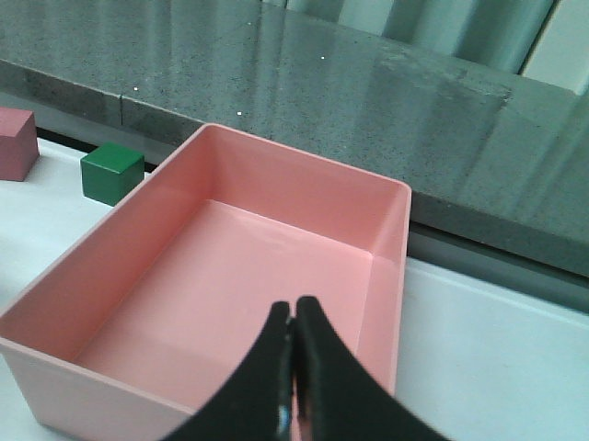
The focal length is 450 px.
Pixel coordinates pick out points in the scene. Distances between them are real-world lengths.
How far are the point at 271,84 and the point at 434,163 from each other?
0.26 metres

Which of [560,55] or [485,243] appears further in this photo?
[560,55]

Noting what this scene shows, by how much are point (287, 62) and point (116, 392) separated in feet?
2.02

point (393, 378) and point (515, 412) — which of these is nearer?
point (393, 378)

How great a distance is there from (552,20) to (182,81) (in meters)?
0.81

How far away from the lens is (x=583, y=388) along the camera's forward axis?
0.45 m

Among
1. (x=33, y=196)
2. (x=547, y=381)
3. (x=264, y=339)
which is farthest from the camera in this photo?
(x=33, y=196)

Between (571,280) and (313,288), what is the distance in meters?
0.30

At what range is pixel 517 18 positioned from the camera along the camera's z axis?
38.86 inches

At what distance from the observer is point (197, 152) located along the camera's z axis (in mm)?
488

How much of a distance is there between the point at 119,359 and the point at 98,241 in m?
0.10

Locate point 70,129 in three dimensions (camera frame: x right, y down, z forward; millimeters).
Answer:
(-278, -102, 574)

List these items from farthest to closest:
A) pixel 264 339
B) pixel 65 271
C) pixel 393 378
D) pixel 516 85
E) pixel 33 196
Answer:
1. pixel 516 85
2. pixel 33 196
3. pixel 65 271
4. pixel 393 378
5. pixel 264 339

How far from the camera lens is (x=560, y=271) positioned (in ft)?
1.72

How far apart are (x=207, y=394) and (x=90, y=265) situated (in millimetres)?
135

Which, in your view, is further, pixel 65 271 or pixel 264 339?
pixel 65 271

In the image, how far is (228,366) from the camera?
1.251 ft

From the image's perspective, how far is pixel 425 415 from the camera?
1.277 feet

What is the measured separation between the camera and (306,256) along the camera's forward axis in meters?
0.51

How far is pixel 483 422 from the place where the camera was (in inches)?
15.58

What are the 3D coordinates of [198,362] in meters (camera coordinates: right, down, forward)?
(-0.077, 0.127, 0.378)

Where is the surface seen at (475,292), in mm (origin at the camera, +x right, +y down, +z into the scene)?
(213, 96, 529)

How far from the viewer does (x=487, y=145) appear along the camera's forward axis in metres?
0.65
